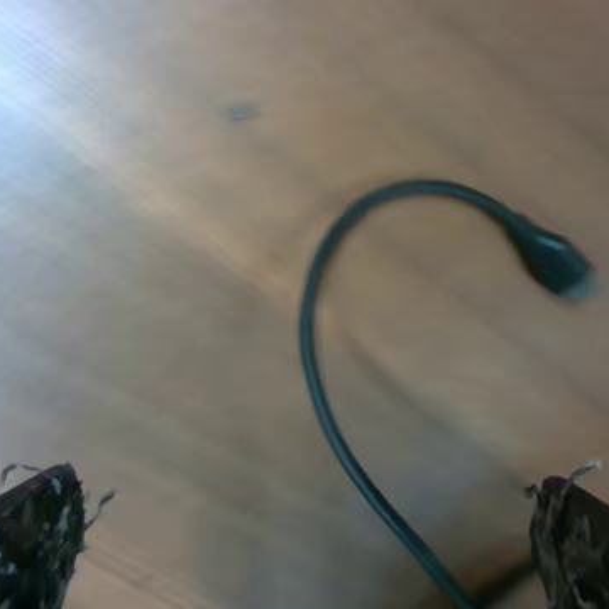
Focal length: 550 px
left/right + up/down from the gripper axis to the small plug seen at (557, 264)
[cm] Move the gripper 11.7 centimeters right and 2.6 centimeters down.
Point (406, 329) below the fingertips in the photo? No.
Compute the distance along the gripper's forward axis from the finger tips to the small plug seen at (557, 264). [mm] 176 millimeters along the approach axis.
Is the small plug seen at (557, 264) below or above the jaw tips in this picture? In the picture, the small plug seen at (557, 264) is above the jaw tips.
